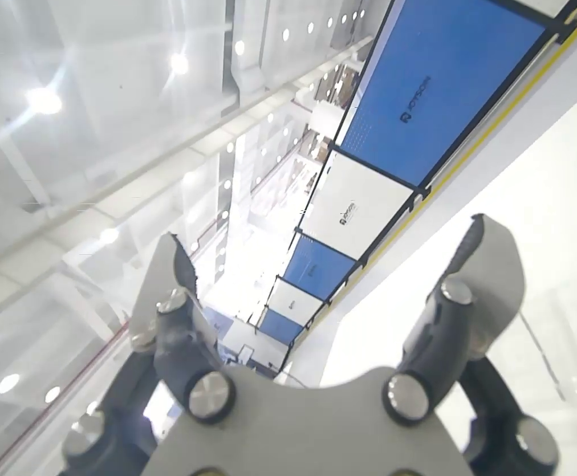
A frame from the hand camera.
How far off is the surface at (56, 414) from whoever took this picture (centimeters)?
Approx. 538.9 cm.
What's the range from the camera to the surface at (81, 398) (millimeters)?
Approx. 5591 mm.
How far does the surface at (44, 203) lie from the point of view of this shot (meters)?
Approx. 3.999 m.
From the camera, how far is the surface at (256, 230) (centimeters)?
Approx. 626.4 cm.
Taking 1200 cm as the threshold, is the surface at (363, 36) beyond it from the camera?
No.
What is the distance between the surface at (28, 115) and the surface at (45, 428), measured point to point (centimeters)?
Approx. 544.0 cm.
